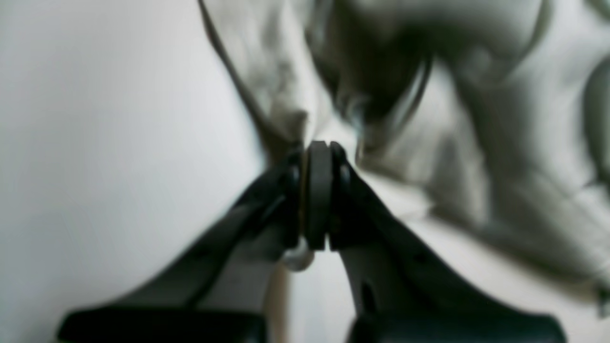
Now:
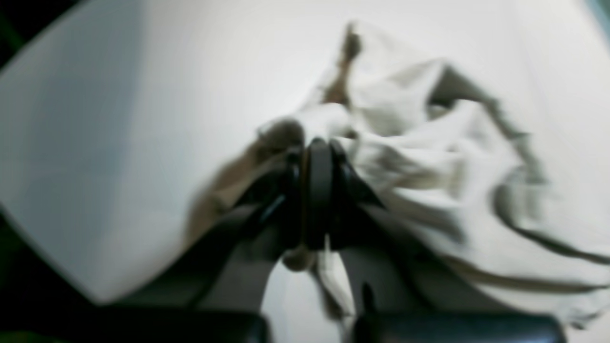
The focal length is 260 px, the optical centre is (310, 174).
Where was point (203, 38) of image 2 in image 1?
out of view
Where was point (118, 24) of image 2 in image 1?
out of view
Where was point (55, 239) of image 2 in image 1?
out of view
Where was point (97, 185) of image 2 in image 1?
out of view
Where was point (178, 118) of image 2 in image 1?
out of view
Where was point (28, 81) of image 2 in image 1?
out of view
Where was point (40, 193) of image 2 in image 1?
out of view
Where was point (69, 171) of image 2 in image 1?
out of view
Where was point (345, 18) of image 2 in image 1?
out of view
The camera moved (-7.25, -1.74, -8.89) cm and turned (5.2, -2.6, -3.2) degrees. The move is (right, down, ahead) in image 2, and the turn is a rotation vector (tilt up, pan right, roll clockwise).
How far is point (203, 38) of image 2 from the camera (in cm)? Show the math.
Same point in image 1: out of view, so can't triangulate
Depth ≈ 21.7 cm
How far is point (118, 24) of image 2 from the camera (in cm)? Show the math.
Same point in image 1: out of view, so can't triangulate
Depth ≈ 20.0 cm
